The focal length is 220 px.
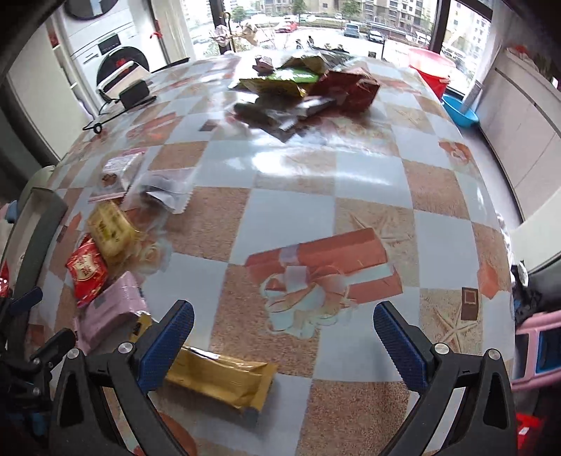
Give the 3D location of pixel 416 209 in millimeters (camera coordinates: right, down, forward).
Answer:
(109, -25, 151)

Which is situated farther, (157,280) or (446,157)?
(446,157)

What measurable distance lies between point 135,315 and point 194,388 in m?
0.066

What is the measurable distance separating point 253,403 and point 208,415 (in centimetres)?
3.3

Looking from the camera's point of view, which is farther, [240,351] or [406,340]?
[240,351]

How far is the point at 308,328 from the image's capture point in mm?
122

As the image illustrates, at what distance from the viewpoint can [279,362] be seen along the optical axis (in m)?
0.113

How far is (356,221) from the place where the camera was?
15.0cm

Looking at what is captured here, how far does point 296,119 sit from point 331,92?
0.074 meters

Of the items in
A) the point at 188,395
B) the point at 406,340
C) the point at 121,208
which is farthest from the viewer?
the point at 121,208

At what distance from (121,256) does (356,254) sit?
0.596 feet

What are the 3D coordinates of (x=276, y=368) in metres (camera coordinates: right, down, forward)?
(-0.004, 0.076, 0.112)

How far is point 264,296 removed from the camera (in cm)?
13.2

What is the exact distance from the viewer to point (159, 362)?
0.068 m

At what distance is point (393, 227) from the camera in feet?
0.478

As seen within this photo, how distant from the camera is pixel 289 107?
0.214 metres

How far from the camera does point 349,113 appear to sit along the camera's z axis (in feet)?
0.707

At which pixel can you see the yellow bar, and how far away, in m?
(220,380), 0.105 m
